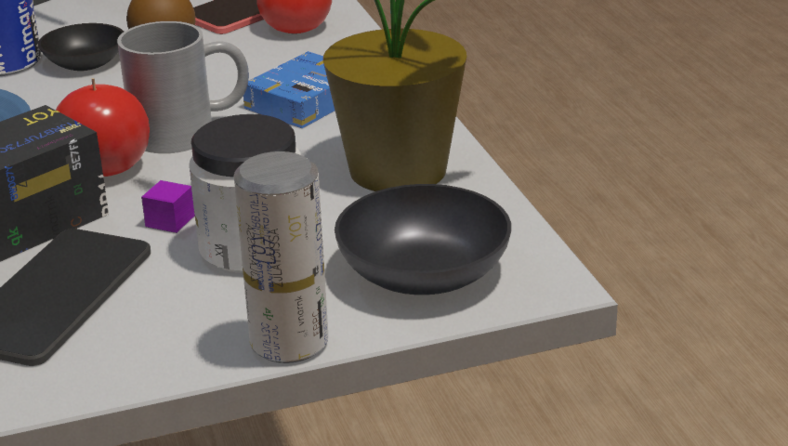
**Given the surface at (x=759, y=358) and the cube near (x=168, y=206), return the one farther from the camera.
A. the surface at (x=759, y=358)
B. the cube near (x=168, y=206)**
A. the surface at (x=759, y=358)

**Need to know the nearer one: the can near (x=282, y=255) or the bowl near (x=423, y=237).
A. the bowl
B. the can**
B. the can

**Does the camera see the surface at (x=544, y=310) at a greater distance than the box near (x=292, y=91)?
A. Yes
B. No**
B. No

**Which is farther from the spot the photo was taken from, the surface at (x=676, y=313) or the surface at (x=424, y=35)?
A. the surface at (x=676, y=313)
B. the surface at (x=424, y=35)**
A. the surface at (x=676, y=313)

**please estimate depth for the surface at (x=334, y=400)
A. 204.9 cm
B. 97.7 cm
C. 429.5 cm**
A. 204.9 cm

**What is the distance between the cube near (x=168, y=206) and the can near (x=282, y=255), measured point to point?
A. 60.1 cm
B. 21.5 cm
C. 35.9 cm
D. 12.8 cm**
B. 21.5 cm

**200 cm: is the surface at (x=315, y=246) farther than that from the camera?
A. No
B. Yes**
A. No

